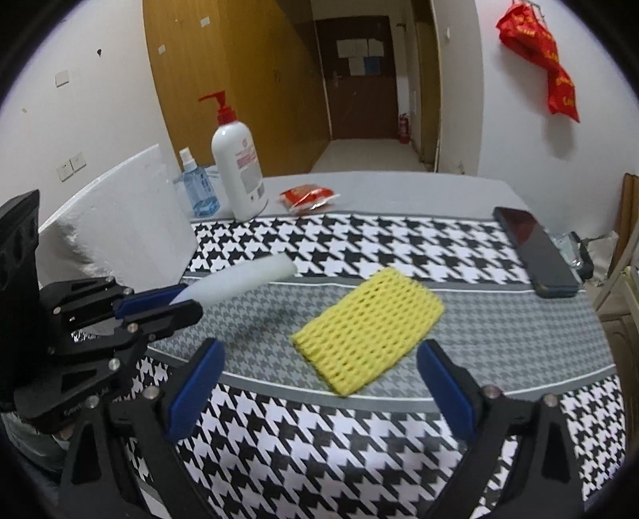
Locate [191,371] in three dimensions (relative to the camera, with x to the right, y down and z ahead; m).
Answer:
(-0.049, 0.038, 0.079)

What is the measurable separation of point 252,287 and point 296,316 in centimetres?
6.3

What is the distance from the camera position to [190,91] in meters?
1.012

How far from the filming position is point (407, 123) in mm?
2847

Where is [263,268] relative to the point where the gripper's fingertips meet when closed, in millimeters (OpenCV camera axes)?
(-40, -38, 38)

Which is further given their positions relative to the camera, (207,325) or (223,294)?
(207,325)

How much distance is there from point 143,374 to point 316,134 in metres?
3.005

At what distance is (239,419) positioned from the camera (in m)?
0.148

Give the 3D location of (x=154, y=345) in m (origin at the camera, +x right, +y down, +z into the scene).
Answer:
(-0.173, 0.077, 0.204)

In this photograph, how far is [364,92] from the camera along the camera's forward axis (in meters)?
2.789

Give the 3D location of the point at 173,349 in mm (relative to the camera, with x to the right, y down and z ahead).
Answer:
(-143, 76, 200)

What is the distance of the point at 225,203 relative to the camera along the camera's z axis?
417mm

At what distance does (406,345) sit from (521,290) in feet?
0.494

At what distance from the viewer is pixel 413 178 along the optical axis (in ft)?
1.273

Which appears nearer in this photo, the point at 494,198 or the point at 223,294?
the point at 223,294

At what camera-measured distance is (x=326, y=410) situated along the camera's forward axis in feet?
0.490

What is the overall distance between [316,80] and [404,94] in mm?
1276

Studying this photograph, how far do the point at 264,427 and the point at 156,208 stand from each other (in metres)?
0.249

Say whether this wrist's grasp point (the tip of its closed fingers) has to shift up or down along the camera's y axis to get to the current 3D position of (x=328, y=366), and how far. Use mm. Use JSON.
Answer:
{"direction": "down", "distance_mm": 28}

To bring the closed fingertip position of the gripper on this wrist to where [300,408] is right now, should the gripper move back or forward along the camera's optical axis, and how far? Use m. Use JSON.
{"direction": "forward", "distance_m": 0.023}

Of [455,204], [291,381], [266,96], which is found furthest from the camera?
[266,96]

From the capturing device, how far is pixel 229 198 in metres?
0.326

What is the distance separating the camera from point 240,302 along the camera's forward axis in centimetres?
23.4

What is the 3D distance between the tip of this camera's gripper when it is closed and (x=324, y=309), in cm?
8.3

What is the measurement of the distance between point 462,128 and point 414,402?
1.527m

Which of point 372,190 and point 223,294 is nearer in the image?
point 223,294

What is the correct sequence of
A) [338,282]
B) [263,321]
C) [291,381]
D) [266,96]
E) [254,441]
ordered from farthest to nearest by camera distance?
[266,96] → [338,282] → [263,321] → [291,381] → [254,441]
